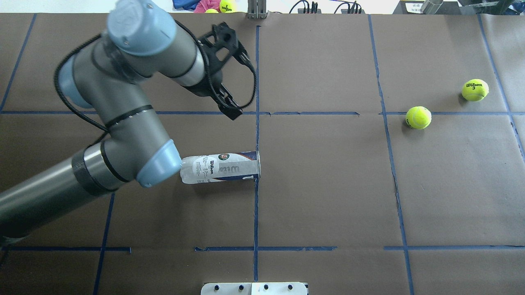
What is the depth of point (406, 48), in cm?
98.7
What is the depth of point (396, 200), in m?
0.801
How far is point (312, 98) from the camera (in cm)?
92.1
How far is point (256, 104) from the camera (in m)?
0.907
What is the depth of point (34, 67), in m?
0.944
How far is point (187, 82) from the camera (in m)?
0.484
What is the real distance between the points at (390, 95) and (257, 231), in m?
0.601
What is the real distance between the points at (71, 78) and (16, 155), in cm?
63.3
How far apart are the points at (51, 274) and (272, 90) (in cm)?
78.9
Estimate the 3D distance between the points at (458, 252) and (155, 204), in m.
0.825
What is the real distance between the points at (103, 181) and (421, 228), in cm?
77.4
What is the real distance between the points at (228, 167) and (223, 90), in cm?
25.7
